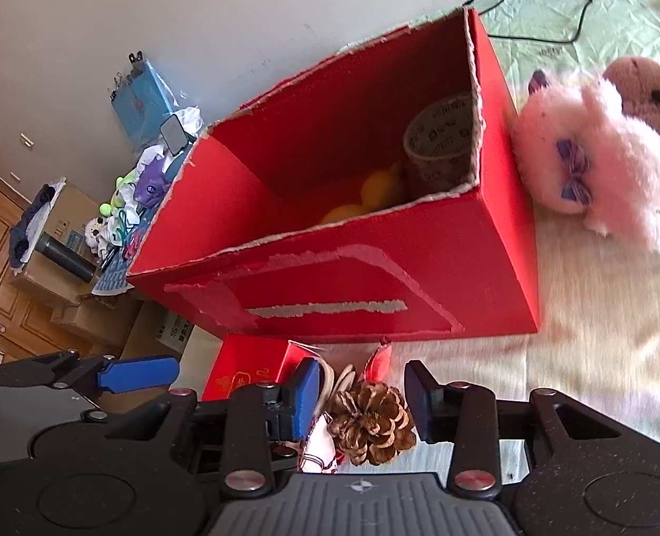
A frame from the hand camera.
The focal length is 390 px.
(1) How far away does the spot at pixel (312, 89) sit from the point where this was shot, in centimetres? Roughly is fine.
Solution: Around 32 centimetres
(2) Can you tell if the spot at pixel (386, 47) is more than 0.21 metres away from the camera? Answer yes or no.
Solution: Yes
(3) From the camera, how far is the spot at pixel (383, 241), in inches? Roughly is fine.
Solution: Around 7 inches
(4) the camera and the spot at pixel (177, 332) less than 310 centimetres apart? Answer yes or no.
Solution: Yes
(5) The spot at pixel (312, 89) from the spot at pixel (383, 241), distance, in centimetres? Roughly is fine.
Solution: Around 21 centimetres
